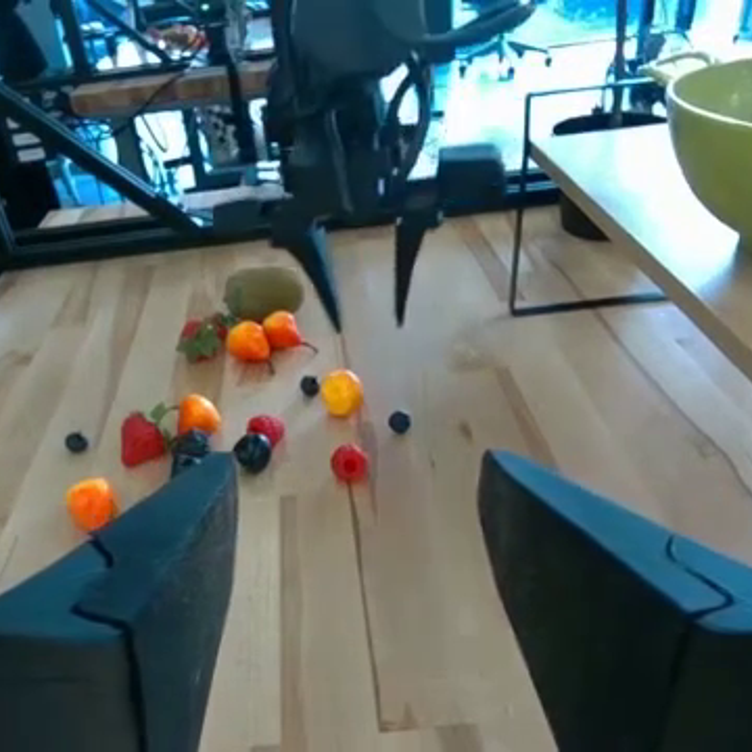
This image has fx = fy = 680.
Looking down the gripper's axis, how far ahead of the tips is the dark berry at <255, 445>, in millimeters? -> 302
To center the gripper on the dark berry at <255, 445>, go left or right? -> left
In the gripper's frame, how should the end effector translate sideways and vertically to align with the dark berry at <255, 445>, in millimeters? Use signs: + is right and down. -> (-46, 141)
